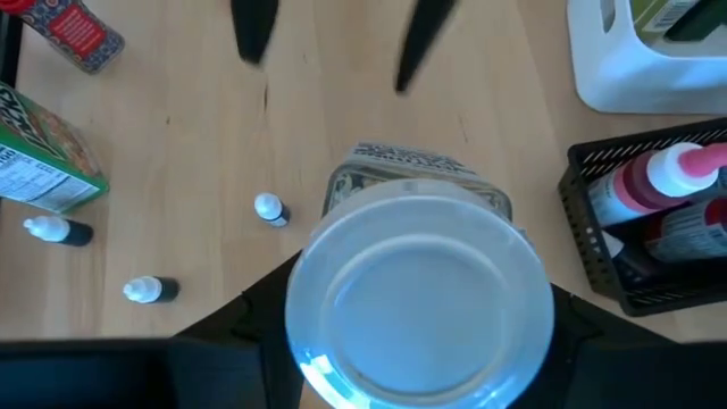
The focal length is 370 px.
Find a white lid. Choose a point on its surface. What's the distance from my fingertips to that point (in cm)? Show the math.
Where the fingertips would meet: at (397, 265), depth ≈ 10.9 cm
White lid: at (420, 302), depth ≈ 5.5 cm
Forward = object depth − fingertip depth = 5.5 − 10.9 = -5.4 cm
Right of the fingertips ≈ -0.2 cm
Down from the fingertips ≈ -0.3 cm
Distance = √(forward² + right² + down²) = √((-5.4)² + (-0.2)² + (-0.3)²) = 5.4 cm
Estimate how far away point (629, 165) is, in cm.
22.4
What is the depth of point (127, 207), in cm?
30.3
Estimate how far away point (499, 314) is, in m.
0.055
